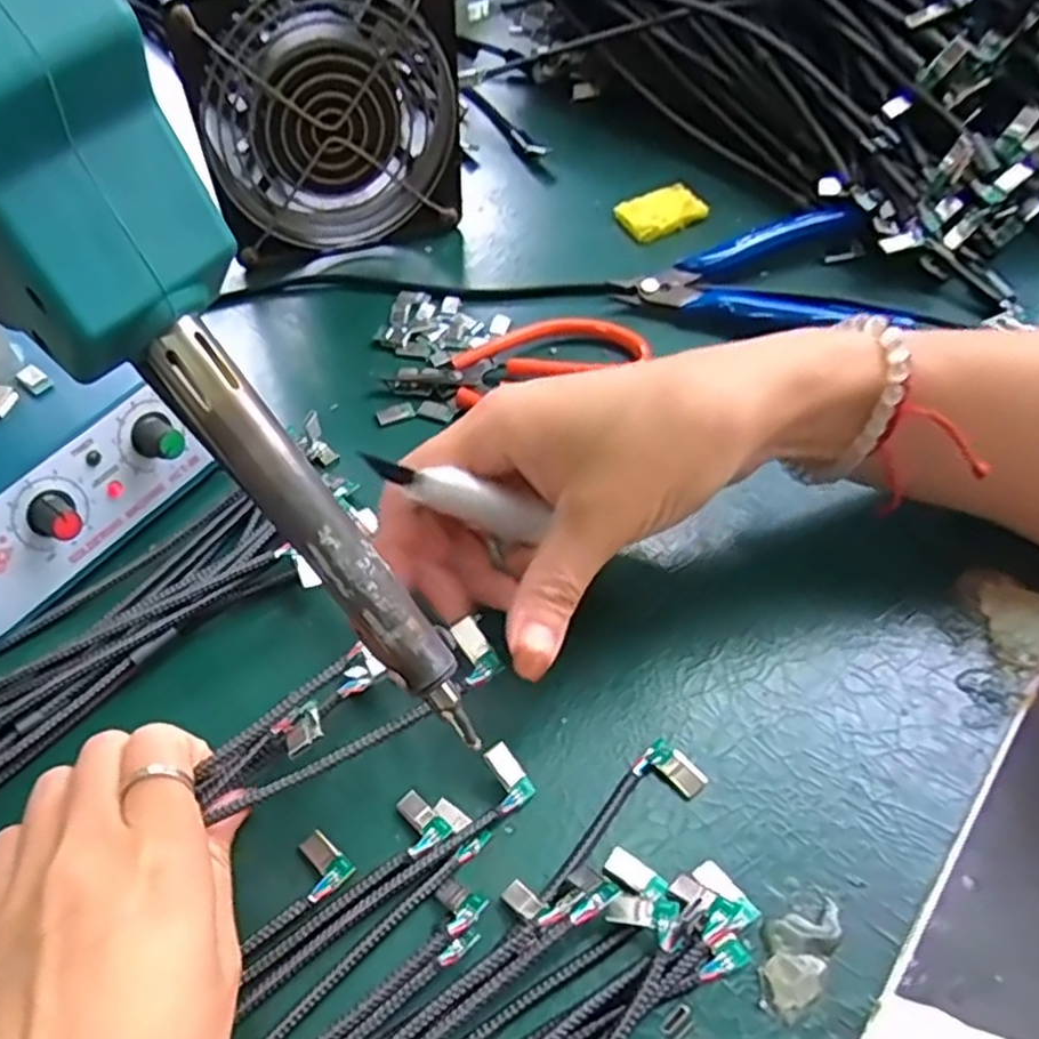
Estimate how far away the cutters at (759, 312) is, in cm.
35.3
